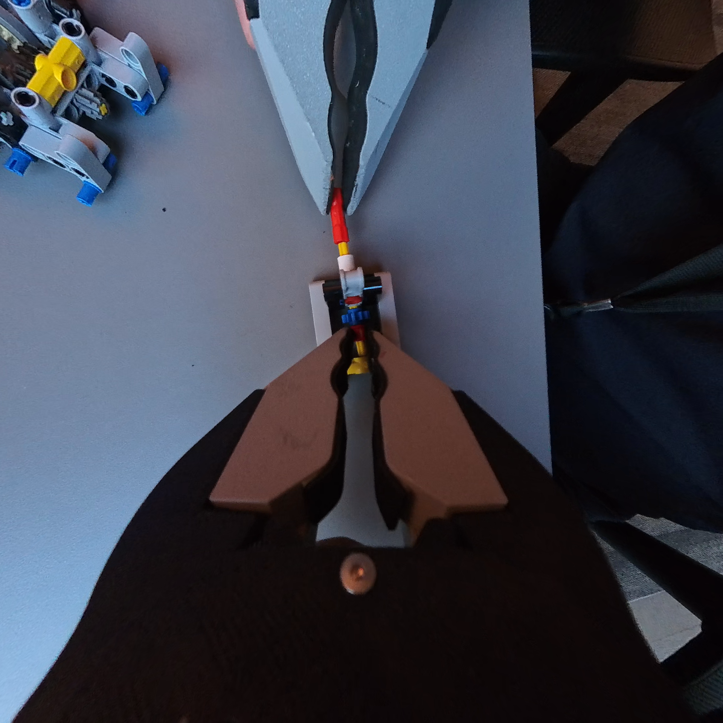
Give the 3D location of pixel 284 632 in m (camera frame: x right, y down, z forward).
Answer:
(-0.011, 0.039, 0.044)

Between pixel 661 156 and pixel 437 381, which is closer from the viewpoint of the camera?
pixel 437 381

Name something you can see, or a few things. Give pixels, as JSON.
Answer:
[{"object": "yellow axle", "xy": [360, 346]}]

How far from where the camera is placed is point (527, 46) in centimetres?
18.9

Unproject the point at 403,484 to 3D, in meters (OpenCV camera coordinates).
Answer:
(0.009, 0.028, 0.068)

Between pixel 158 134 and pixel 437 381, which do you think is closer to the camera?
pixel 437 381

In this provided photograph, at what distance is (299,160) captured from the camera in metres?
0.127

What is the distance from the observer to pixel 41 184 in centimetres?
12.6

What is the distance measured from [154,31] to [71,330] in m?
0.140

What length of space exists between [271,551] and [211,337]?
113 millimetres

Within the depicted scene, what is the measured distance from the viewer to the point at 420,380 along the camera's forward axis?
0.328ft

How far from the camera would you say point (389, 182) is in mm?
165

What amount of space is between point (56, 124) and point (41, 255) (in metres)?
0.050

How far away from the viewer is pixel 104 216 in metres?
0.132

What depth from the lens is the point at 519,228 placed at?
0.185 meters

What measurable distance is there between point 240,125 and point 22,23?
74mm

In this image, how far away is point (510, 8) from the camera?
18.6cm

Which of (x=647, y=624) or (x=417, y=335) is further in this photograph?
(x=647, y=624)
